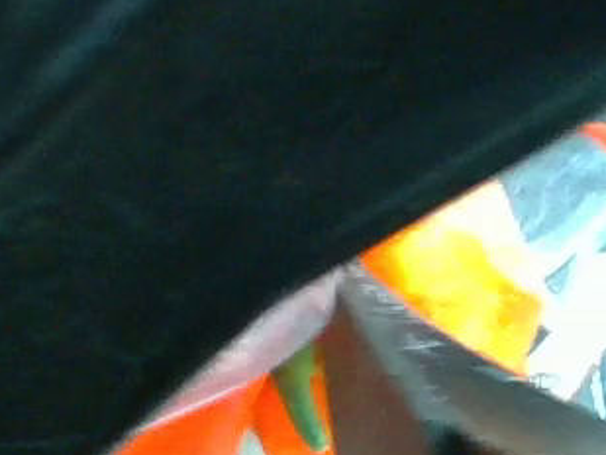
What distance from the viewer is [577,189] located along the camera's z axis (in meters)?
0.26

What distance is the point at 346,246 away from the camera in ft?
0.18

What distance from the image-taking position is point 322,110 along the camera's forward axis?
4.7 centimetres

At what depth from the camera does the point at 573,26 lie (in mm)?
43

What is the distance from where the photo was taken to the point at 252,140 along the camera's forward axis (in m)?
0.05

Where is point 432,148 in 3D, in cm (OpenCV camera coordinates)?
(0.7, -0.4, 4.8)

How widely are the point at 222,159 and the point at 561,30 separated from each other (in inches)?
0.75

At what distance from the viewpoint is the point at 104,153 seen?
0.04m

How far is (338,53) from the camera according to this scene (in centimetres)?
4.5

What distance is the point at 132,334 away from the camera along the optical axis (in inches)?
2.22

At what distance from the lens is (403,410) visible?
0.08 m

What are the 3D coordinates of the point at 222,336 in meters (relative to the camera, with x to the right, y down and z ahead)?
(-0.006, 0.008, 0.059)

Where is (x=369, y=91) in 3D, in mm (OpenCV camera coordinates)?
(4, -8, 47)
